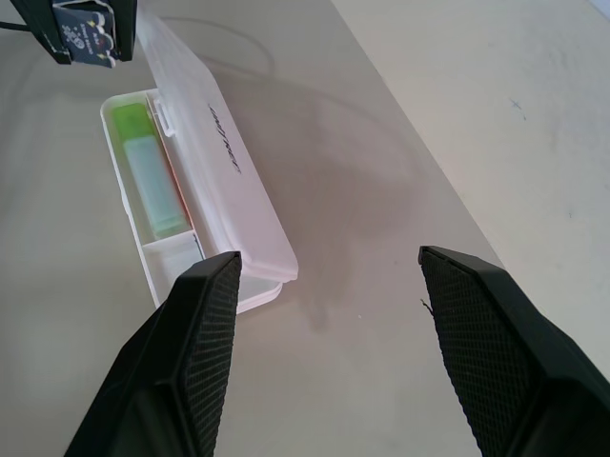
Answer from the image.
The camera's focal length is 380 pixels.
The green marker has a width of 2.7 cm.
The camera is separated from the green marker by 29.2 cm.
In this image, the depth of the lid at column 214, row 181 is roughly 20.1 cm.
